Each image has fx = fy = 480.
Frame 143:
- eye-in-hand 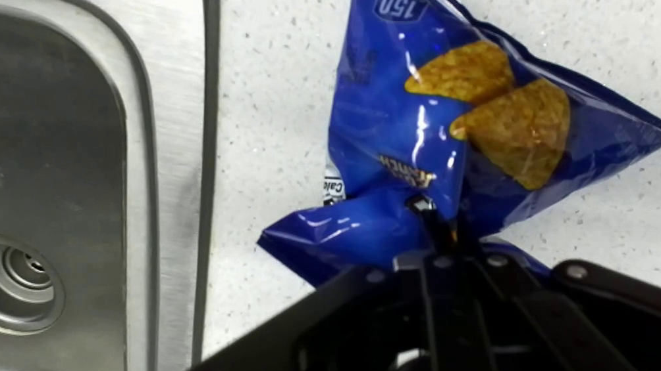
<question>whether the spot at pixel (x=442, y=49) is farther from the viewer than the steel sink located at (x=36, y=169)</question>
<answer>Nope</answer>
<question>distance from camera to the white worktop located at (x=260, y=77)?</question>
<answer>~24.4 centimetres</answer>
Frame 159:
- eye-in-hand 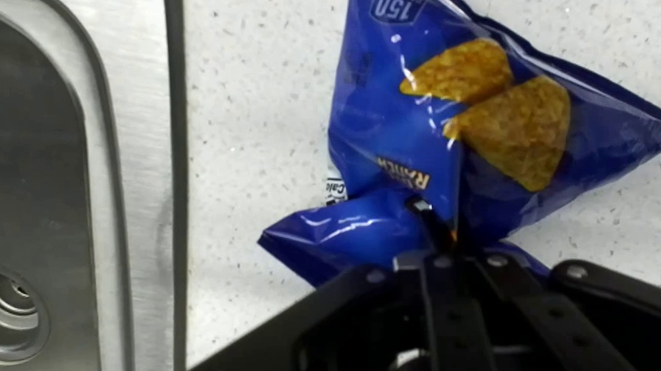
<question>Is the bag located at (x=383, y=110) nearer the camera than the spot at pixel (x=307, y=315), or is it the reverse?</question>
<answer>The spot at pixel (x=307, y=315)</answer>
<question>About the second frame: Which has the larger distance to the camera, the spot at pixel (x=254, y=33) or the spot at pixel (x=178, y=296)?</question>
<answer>The spot at pixel (x=178, y=296)</answer>
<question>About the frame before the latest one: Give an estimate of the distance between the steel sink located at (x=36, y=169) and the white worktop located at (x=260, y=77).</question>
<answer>~28.2 centimetres</answer>
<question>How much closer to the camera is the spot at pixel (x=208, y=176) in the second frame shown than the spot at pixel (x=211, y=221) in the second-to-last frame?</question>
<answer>4.9 centimetres</answer>
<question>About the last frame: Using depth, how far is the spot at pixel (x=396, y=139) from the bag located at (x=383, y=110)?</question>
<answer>~1.0 centimetres</answer>
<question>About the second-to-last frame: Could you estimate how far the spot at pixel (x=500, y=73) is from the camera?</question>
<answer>~13.2 centimetres</answer>
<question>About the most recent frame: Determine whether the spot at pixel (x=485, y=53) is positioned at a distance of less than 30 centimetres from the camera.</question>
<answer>Yep</answer>
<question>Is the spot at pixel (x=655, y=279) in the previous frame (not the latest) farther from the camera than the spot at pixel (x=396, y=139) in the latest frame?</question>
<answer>Yep</answer>
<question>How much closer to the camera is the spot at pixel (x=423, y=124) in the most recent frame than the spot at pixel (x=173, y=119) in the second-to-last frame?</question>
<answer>11.5 centimetres</answer>
